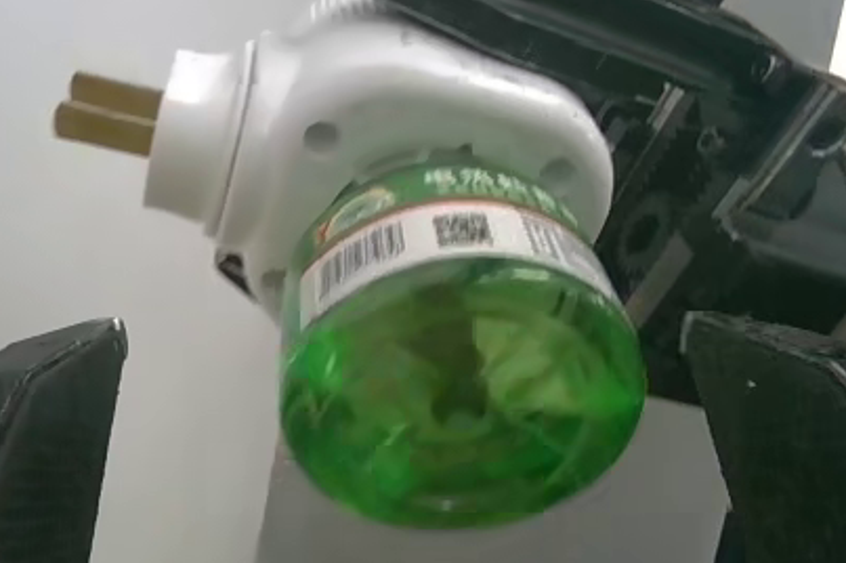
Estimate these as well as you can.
How far should the jaws open to grab the translucent green liquid bottle @ [525, 414]? 4.4 cm.
